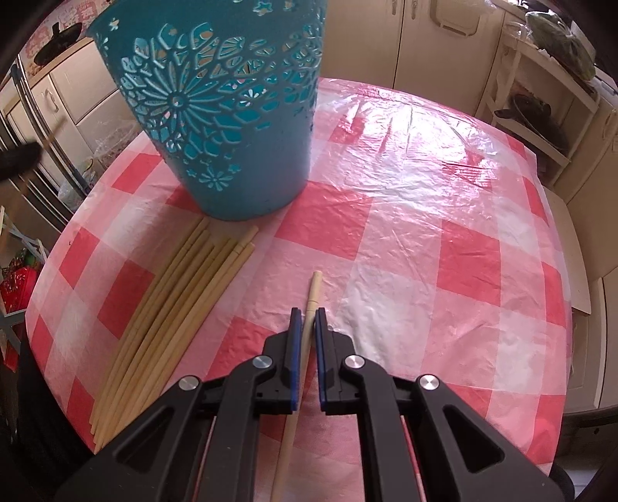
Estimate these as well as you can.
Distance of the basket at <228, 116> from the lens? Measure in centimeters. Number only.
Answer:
8.7
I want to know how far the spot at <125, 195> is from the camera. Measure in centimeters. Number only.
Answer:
18.3
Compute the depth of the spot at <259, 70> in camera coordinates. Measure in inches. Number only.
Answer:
2.9
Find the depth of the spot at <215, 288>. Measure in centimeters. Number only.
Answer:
13.8
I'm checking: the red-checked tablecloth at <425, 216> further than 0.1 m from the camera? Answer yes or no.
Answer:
yes
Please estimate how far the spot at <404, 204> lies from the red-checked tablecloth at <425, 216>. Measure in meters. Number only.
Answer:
0.018
